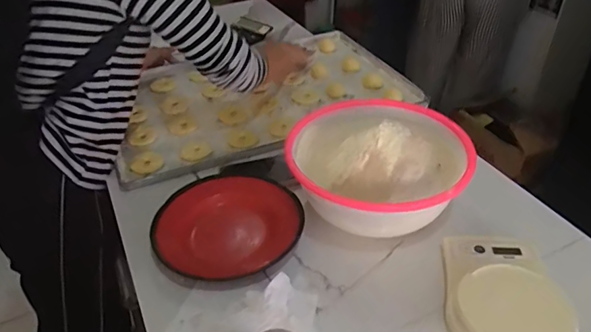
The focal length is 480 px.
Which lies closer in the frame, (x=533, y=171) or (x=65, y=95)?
(x=65, y=95)

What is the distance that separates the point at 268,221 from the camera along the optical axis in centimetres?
69.0

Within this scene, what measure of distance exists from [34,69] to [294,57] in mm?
524

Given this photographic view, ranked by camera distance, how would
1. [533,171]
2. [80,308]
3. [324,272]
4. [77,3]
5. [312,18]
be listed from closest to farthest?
[324,272], [77,3], [80,308], [533,171], [312,18]

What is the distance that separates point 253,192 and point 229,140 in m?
0.179

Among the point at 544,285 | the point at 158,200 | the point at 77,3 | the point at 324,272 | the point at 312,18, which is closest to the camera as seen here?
the point at 544,285

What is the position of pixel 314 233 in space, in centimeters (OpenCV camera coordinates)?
(2.7, 9.7, 68.9)

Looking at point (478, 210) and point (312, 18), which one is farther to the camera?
point (312, 18)

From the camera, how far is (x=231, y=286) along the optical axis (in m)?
0.618

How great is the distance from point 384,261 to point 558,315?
214 mm

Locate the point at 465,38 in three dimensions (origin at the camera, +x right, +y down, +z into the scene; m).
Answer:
(0.585, -0.437, 1.646)

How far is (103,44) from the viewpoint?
738mm

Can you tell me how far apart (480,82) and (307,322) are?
140.6cm

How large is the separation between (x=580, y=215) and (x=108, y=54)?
51.70 inches

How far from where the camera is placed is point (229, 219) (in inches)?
27.67

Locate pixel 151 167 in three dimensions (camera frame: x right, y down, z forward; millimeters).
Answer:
(-249, 2, 827)

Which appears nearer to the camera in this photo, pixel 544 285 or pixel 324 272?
pixel 544 285

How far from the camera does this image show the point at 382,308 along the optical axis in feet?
1.995

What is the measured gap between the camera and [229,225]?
2.295 ft

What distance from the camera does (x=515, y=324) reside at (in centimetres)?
51.7

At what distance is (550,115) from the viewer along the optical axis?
173.1 centimetres

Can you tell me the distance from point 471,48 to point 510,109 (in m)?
0.294

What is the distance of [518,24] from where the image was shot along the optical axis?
5.350 ft
